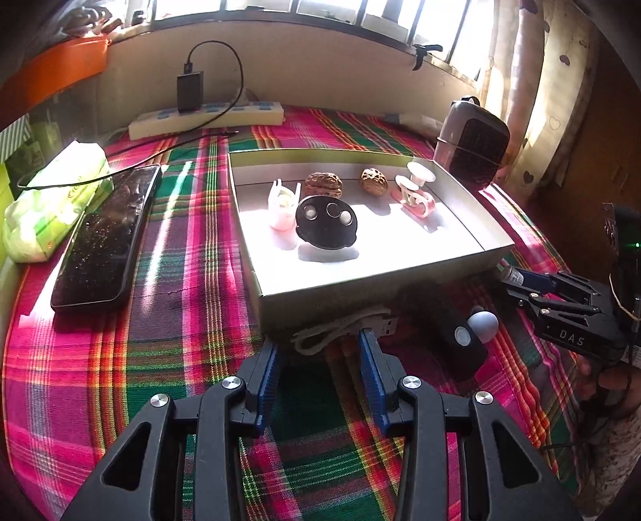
**I need to know which of the spot at 274,335 and the spot at 466,162 is farther from the camera.**
The spot at 466,162

**I need to know which of the spot at 269,342 and the spot at 310,279 is farther from the camera.**
The spot at 310,279

**I need to know which of the spot at 134,329 and the spot at 142,139 is farther from the camera.**
The spot at 142,139

**Estimate the real-world distance between the spot at 142,139 and the spot at 134,329.**
Around 12.9 in

